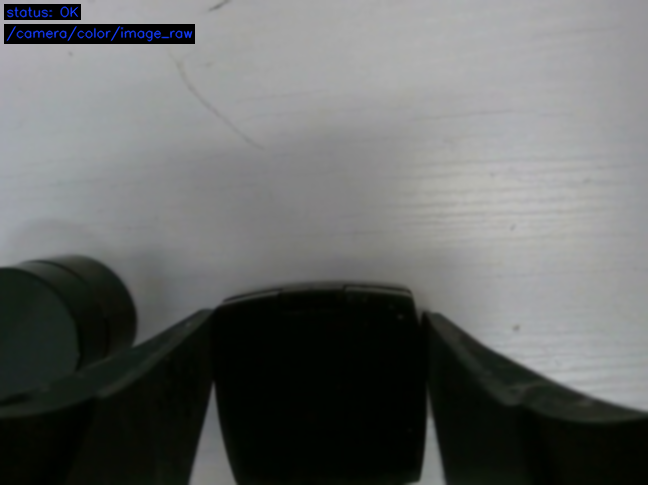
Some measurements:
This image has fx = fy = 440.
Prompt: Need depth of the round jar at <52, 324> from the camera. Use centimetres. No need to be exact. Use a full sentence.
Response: From where the picture was taken, the round jar at <52, 324> is about 13 cm away.

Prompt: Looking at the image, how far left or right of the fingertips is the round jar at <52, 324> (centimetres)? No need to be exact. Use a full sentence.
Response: Lining my fingers up with the round jar at <52, 324> takes a sideways move of 8 cm left.

